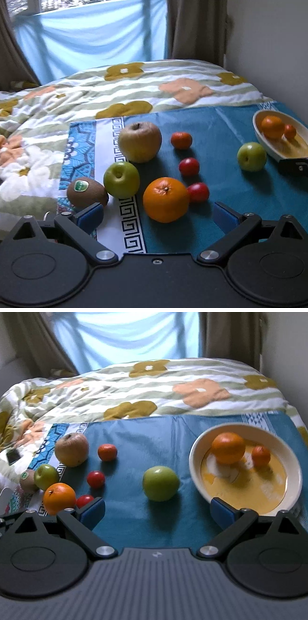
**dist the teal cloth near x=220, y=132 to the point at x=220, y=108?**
about 4 inches

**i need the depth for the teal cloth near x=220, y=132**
about 14 inches

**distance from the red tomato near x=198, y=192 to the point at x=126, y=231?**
about 4 inches

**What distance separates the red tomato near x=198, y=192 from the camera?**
about 9 inches

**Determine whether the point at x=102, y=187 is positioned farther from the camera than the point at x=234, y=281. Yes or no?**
yes

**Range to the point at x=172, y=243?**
about 8 inches

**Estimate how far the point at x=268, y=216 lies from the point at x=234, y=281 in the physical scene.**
about 10 inches

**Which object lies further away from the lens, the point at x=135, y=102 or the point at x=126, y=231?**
the point at x=135, y=102

